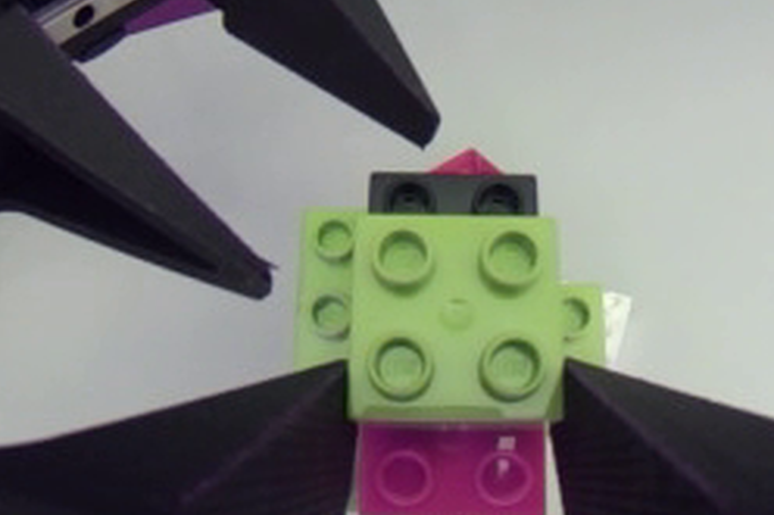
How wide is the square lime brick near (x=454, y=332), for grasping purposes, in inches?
1.2in.
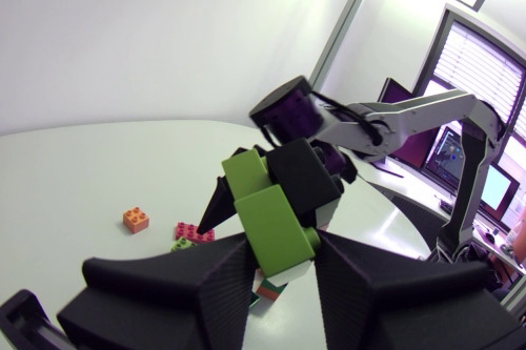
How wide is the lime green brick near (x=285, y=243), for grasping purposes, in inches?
0.8in.
